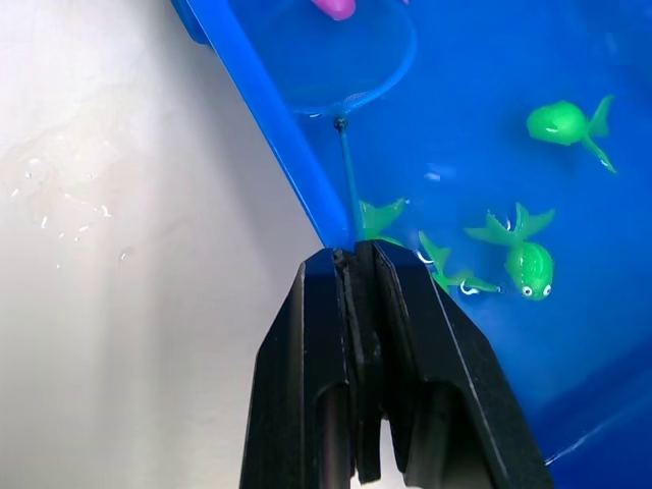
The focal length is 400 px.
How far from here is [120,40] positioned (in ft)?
0.66

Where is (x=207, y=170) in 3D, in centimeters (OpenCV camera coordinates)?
(-5.5, -3.3, 18.5)

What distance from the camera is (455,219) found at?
0.501 ft

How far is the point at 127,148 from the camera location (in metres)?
0.19

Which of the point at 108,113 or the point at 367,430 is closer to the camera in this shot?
the point at 367,430

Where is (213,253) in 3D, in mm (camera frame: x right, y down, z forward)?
(-50, 5, 178)

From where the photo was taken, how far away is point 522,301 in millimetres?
146

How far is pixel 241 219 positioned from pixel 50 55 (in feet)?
0.44

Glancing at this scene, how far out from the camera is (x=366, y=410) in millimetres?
64

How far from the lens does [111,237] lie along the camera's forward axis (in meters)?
0.18

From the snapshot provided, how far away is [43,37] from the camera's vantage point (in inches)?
7.95

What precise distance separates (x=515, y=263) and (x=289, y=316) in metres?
0.11

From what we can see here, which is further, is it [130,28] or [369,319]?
[130,28]

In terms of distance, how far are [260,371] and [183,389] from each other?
12.5 cm

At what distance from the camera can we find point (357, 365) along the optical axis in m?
0.06

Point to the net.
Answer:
(352, 71)

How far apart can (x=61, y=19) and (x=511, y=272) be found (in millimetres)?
248

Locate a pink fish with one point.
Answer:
(335,7)

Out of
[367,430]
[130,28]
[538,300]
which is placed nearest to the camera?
[367,430]
